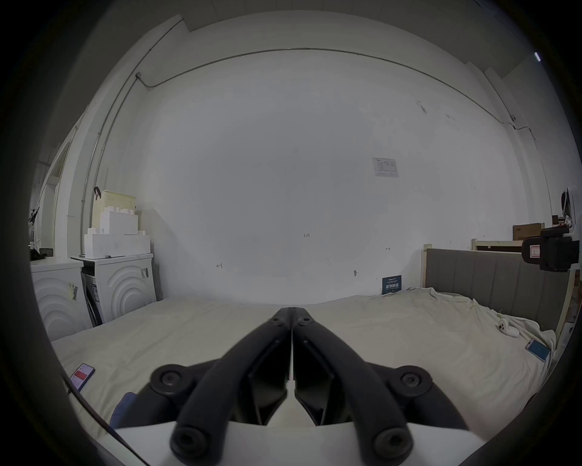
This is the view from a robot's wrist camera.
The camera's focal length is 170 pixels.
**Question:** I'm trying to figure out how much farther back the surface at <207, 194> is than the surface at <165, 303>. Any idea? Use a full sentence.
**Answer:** Along the optical axis, the surface at <207, 194> is offset behind the surface at <165, 303> by 28.1 centimetres.

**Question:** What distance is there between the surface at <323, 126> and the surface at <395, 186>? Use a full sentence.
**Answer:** The surface at <323, 126> and the surface at <395, 186> sit about 74.2 centimetres from each other.

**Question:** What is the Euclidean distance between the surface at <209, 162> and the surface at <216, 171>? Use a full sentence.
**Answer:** As the crow flies, the surface at <209, 162> to the surface at <216, 171> is 11.2 centimetres.

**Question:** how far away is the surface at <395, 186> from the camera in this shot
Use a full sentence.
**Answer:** Along the camera's viewing axis, the surface at <395, 186> is 116.2 centimetres out.

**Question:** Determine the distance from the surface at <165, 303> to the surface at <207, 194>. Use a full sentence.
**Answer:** The actual distance between the surface at <165, 303> and the surface at <207, 194> is close to 86.1 centimetres.

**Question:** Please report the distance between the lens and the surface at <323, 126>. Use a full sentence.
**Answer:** The camera's distance to the surface at <323, 126> comes out to 118.8 centimetres.

